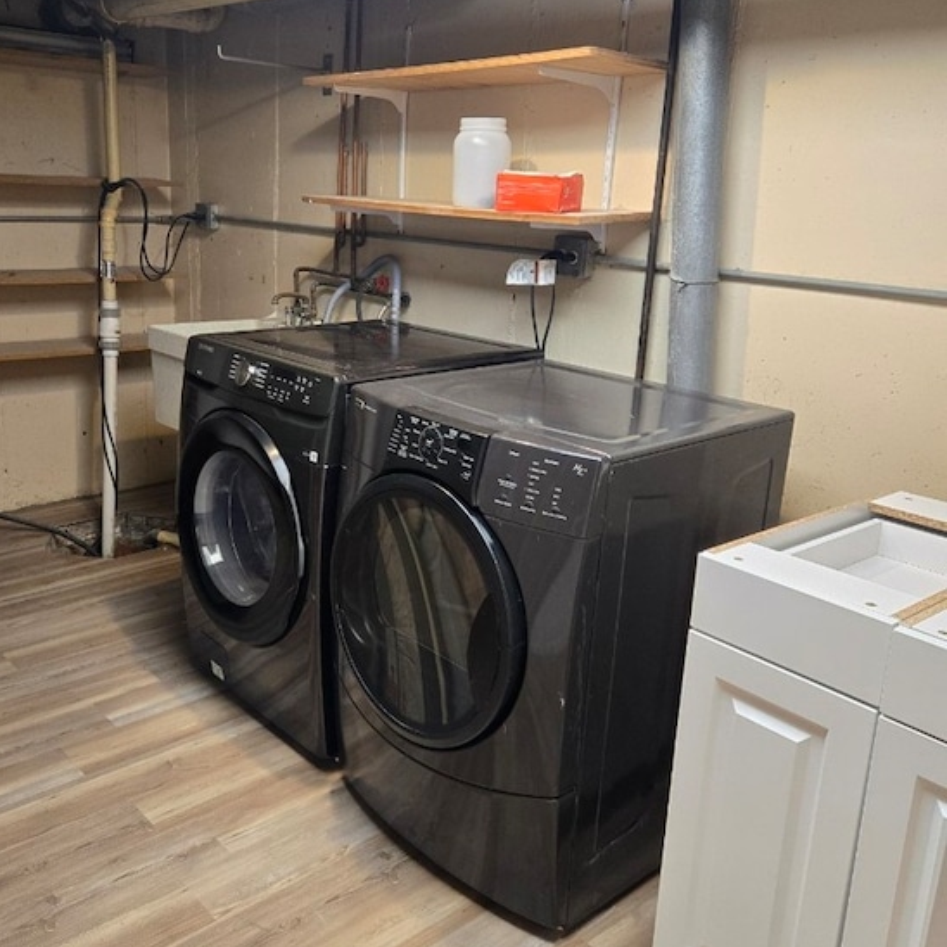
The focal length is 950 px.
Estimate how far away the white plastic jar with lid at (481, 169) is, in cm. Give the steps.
Opposite edges: (481, 117), (481, 210)
Actual size ≈ 25.8 cm
Apparent size = 210 − 117 = 93 px
Distance = focal length × actual size / apparent size = 950 × 25.8 / 93 = 263.5 cm
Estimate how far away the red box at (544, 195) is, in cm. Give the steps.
Opposite edges: (495, 191), (583, 194)
Actual size ≈ 21.9 cm
Apparent size = √((583 − 495)² + (194 − 191)²) = 88 px
Distance = focal length × actual size / apparent size = 950 × 21.9 / 88 = 236.4 cm
